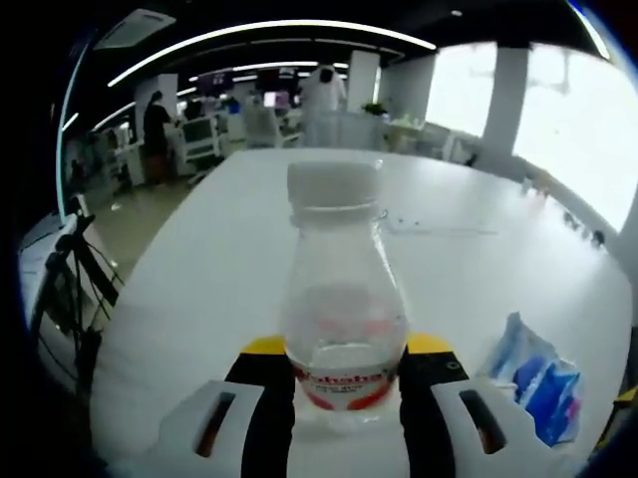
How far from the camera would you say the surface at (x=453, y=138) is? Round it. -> 226 centimetres
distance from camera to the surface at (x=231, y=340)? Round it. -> 18 centimetres
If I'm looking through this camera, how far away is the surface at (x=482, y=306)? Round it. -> 24 centimetres
